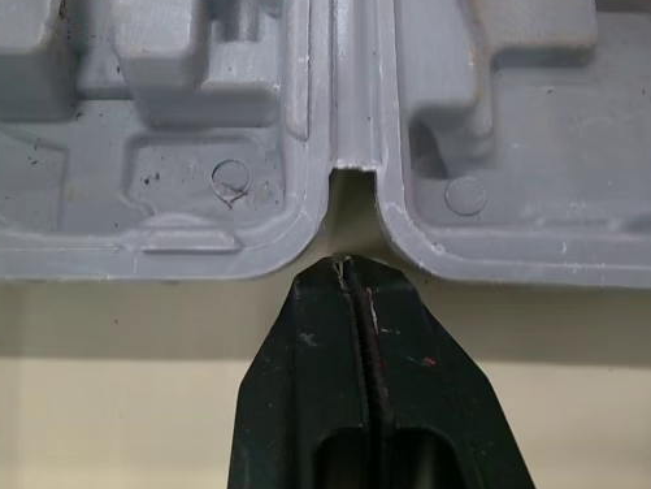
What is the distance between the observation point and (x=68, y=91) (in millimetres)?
96

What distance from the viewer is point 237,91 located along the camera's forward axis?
9.7 cm

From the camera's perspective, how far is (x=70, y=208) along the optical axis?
9.5 centimetres

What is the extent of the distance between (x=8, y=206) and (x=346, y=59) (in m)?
0.069

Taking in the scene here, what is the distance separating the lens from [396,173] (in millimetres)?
82

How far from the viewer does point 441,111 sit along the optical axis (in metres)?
0.090

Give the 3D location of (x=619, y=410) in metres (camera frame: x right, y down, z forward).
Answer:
(0.056, 0.031, 0.100)

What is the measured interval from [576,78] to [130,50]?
89 millimetres

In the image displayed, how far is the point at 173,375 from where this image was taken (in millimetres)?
100

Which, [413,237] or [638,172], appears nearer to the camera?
[413,237]

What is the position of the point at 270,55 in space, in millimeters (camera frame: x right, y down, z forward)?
(-10, -36, 96)

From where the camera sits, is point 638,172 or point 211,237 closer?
point 211,237

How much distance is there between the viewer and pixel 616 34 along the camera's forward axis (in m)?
0.109

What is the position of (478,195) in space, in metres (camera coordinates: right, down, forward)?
(0.030, -0.010, 0.100)

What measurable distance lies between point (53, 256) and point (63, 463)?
1.81 inches

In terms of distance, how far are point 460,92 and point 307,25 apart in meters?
0.029

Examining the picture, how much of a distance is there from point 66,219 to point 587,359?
10.3cm

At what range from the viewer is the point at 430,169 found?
0.100 meters

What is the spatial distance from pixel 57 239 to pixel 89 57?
0.040 metres

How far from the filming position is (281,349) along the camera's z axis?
7.1 centimetres
